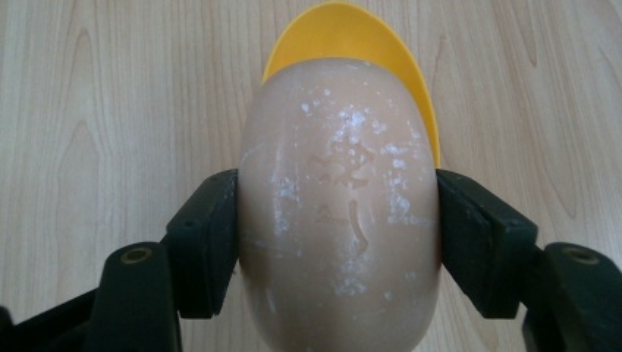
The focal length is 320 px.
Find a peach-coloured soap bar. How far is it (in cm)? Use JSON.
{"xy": [339, 254], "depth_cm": 7.2}
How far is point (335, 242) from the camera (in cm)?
7.3
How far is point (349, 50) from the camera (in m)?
0.16
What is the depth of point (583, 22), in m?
0.21
